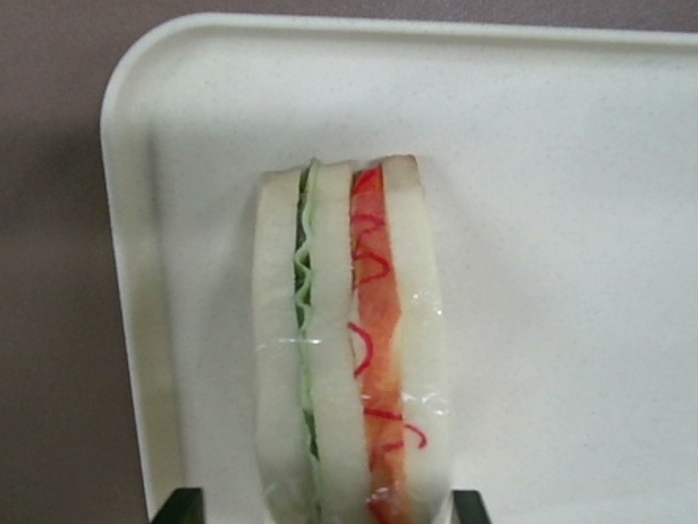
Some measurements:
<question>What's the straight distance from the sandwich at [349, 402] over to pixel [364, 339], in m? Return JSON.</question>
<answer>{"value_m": 0.016}</answer>
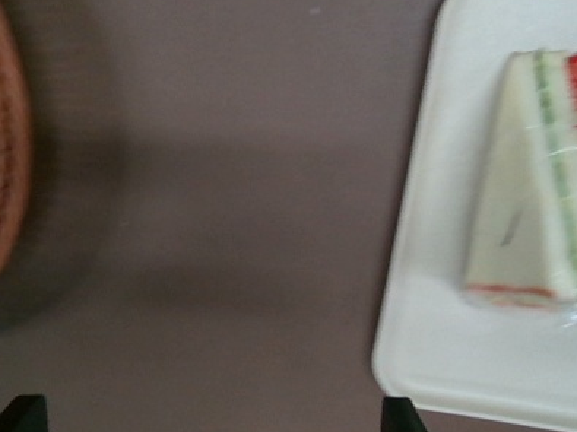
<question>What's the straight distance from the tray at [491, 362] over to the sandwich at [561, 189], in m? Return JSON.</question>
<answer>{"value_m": 0.144}</answer>
